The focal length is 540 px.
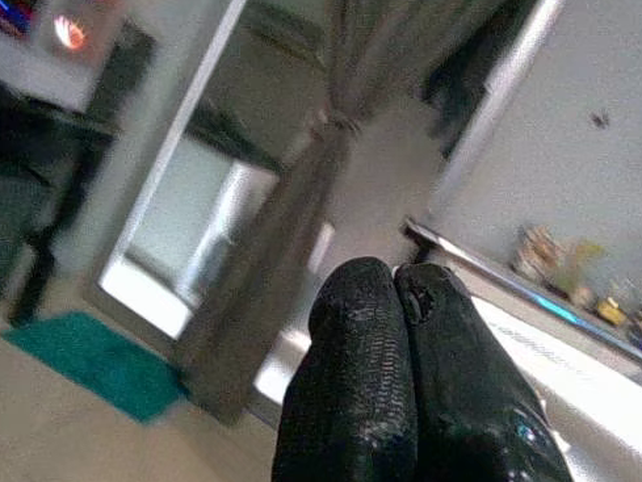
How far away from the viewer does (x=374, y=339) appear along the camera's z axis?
6.6cm

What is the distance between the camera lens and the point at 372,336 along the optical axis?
0.218ft

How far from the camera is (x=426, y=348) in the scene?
6.8 centimetres

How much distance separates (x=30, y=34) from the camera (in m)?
1.082

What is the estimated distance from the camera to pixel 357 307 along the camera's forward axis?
0.233 ft

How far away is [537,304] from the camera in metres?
0.767

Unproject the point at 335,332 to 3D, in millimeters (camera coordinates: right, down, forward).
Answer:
(2, 12, 68)

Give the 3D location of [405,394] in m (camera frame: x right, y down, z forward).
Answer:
(0.010, 0.018, 0.061)

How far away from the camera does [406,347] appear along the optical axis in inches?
2.70

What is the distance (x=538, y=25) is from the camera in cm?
121.8

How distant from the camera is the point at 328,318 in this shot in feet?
0.236

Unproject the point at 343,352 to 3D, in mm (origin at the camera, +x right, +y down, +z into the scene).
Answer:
(3, 14, 65)
